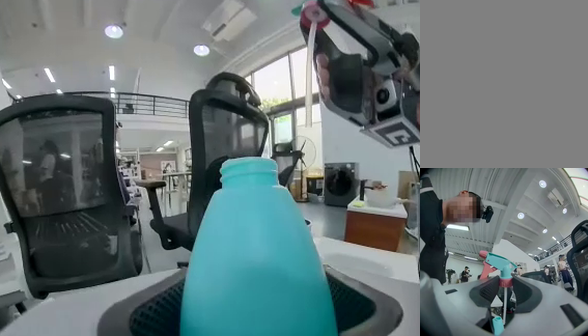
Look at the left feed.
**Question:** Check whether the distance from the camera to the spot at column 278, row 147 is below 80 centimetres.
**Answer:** No

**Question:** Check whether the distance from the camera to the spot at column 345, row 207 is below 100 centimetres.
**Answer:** No

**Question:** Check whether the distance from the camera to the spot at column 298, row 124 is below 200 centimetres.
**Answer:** No

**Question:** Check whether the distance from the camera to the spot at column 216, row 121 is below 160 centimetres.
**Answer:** Yes

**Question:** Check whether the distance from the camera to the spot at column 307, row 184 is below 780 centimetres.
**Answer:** Yes

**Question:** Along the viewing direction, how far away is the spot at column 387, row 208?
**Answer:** Maybe 0.589 metres.

